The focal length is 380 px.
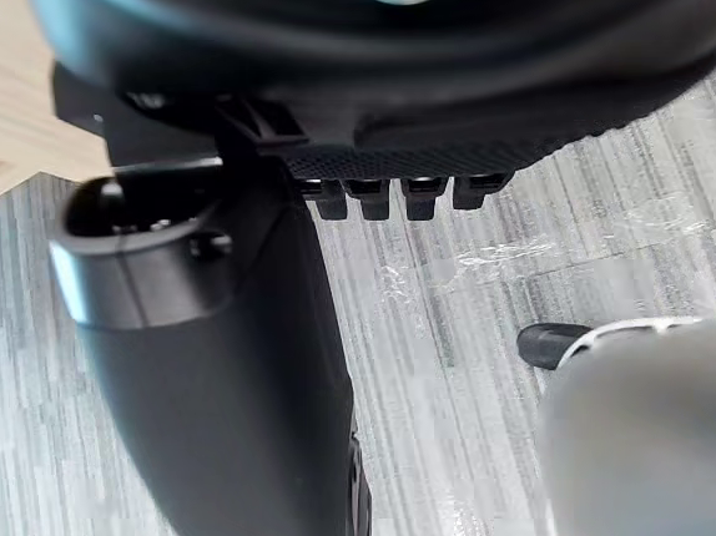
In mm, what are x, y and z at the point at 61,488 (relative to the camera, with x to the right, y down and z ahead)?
(-712, 530, 943)

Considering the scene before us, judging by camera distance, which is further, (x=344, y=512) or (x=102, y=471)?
(x=102, y=471)

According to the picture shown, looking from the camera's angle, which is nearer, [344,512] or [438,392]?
[344,512]

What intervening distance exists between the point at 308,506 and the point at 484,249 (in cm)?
57.5

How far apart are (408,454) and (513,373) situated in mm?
225

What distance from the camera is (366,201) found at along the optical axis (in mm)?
127

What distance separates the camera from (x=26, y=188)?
107.6 centimetres

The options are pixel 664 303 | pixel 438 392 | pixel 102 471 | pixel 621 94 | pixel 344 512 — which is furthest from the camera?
pixel 102 471

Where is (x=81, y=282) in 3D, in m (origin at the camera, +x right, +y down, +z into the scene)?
(-0.031, 0.002, 0.045)

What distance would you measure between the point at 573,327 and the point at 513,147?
54.2 centimetres

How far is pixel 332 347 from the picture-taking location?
0.07 metres

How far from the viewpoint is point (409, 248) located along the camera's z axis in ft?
2.12

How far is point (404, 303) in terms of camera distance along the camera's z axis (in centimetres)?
64.6

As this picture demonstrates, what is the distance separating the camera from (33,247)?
3.434 feet

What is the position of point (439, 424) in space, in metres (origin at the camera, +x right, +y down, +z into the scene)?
(0.135, 0.257, 0.611)

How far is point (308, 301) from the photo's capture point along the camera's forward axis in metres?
0.06

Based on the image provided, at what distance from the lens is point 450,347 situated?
2.001 ft

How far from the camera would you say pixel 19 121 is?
0.34 m

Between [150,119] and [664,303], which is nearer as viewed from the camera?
[150,119]

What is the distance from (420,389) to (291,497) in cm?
60.2

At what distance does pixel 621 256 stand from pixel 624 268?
18mm

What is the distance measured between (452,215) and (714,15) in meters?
0.59

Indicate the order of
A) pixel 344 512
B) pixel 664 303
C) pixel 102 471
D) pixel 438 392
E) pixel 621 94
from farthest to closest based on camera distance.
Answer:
pixel 102 471 → pixel 438 392 → pixel 664 303 → pixel 344 512 → pixel 621 94
